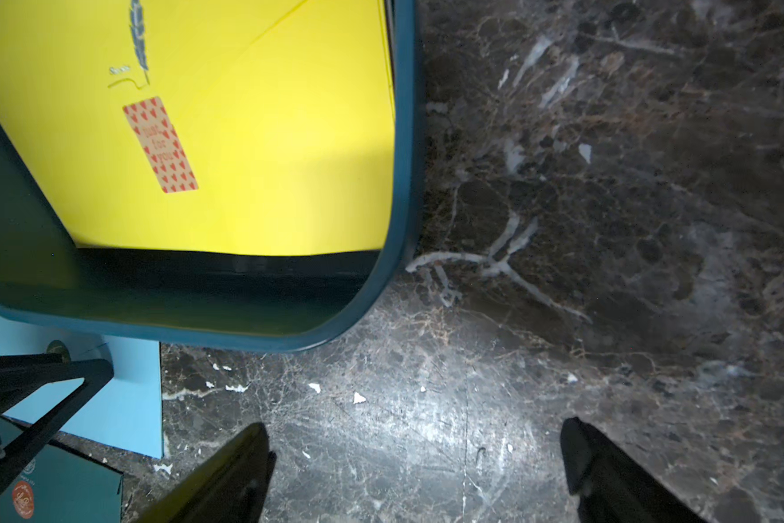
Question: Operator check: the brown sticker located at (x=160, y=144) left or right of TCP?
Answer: Left

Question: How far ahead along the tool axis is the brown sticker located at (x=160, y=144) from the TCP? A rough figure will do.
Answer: Roughly 8 cm

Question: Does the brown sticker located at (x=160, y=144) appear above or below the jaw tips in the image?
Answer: Above

